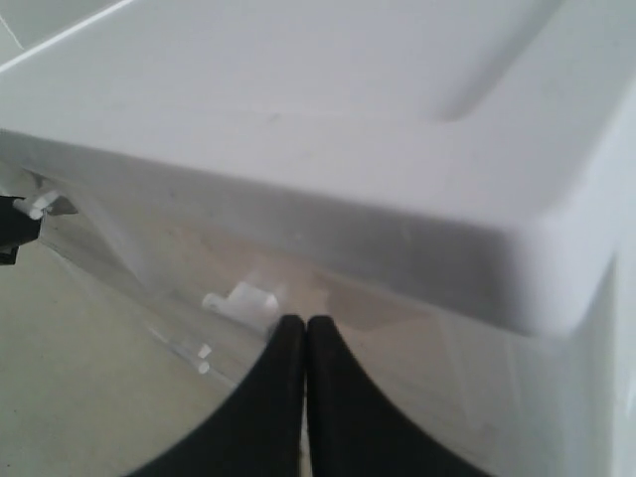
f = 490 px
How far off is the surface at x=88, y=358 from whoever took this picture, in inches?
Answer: 18.0 inches
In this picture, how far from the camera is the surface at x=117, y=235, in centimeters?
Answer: 20.4 centimeters
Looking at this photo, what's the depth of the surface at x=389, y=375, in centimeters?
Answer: 13.4 centimeters
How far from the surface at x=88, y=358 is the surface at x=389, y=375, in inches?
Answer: 16.0 inches
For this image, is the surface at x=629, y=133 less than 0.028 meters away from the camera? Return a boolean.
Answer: false
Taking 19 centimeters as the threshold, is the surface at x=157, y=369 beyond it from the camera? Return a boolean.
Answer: true
